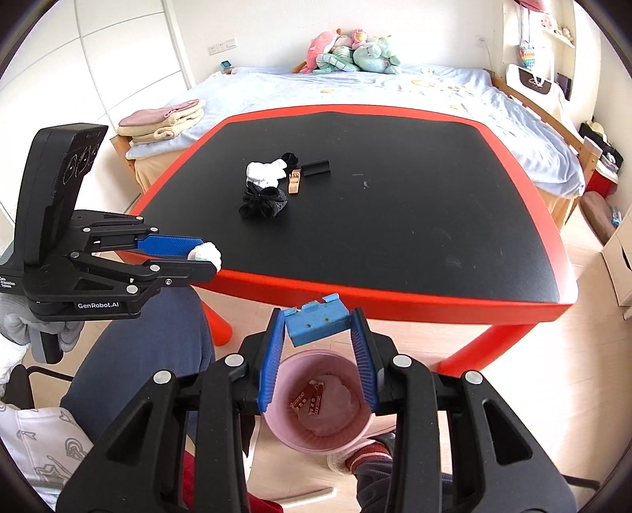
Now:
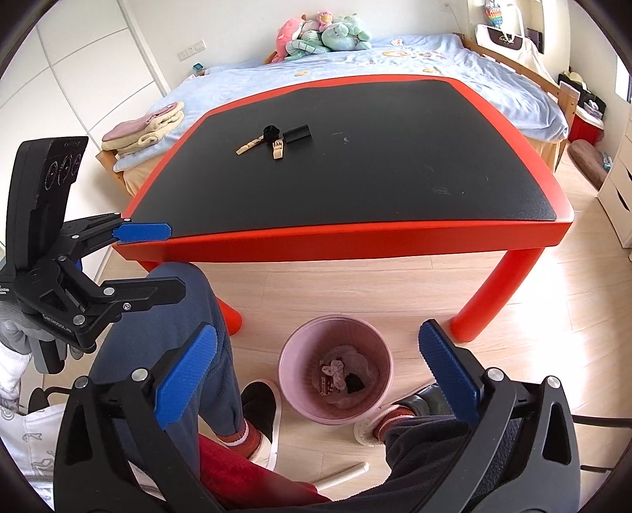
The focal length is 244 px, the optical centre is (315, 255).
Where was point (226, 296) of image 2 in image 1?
[219, 306]
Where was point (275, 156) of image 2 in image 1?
[291, 190]
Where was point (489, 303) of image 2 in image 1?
[478, 358]
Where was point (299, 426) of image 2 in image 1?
[275, 444]
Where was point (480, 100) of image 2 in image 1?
[504, 152]
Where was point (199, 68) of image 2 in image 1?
[227, 66]
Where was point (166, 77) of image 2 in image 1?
[193, 69]
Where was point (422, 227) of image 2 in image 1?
[428, 301]
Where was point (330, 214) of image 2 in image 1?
[339, 273]
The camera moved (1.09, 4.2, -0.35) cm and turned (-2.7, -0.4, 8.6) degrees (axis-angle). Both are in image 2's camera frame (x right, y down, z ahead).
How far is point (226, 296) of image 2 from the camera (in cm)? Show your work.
In image 1: (219, 306)
Lens distortion: too large to triangulate
Estimated depth ≈ 77.9 cm
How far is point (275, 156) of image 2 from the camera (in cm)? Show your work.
In image 1: (291, 190)
Lens distortion: too large to triangulate
Estimated depth ≈ 31.3 cm
